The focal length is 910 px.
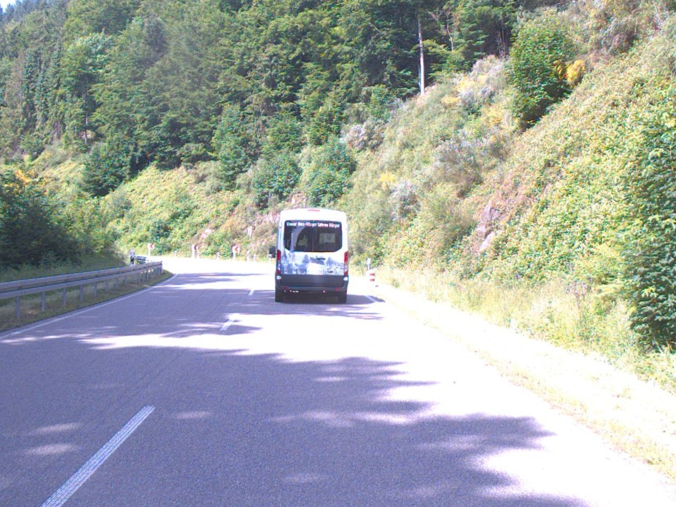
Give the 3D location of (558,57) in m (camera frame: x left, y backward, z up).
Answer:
(-9.74, -40.03, 8.26)

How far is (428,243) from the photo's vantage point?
42392mm

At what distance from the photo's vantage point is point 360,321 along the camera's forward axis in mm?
18964

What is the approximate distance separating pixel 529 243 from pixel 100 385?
16.6 meters

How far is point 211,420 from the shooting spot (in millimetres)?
8015

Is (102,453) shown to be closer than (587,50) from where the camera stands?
Yes

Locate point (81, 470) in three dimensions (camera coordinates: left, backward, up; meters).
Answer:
(1.73, -6.17, -1.40)

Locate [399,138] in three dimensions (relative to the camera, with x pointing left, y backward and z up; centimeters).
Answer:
(-499, -7294, 886)

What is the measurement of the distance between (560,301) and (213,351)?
7002 millimetres

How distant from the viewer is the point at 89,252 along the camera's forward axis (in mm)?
49792

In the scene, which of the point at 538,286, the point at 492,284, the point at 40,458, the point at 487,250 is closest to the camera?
the point at 40,458

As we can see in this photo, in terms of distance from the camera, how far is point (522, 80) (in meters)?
40.7

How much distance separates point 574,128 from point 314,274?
1158 cm

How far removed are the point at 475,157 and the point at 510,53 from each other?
18.7 ft

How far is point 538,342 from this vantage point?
15116 millimetres

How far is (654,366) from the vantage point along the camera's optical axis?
11.9 meters

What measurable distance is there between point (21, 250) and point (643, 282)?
33929mm

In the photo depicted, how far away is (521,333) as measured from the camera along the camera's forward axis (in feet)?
54.8

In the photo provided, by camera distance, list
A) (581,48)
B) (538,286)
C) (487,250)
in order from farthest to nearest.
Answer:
(581,48) → (487,250) → (538,286)

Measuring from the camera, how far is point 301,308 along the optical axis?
72.9ft

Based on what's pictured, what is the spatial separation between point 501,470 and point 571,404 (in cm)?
281

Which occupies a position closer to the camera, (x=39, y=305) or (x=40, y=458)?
(x=40, y=458)

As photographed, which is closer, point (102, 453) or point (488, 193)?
point (102, 453)
